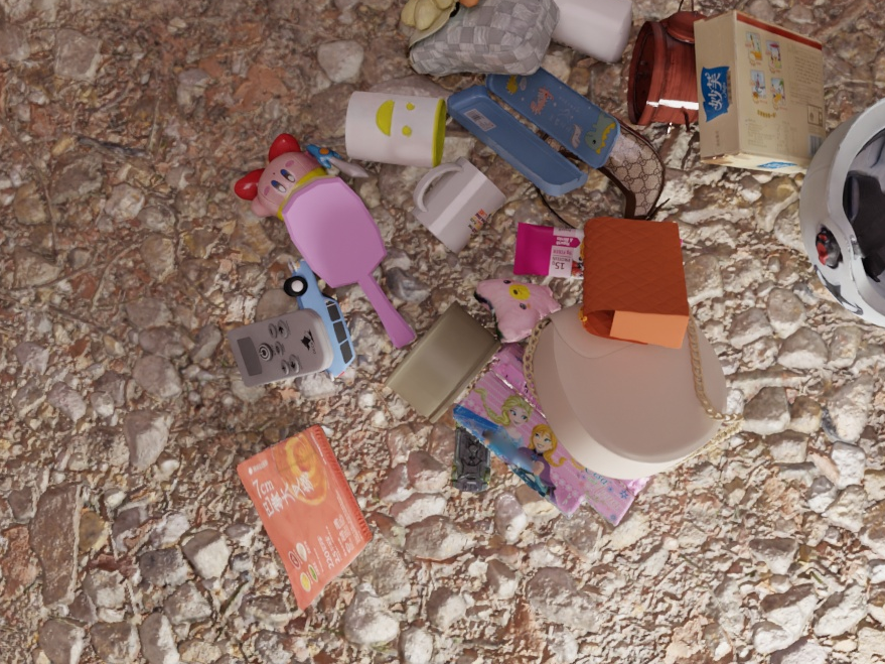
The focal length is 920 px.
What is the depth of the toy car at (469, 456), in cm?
111.6
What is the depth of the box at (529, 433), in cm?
106.1
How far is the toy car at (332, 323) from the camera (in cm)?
110.1
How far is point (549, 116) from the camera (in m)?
1.040
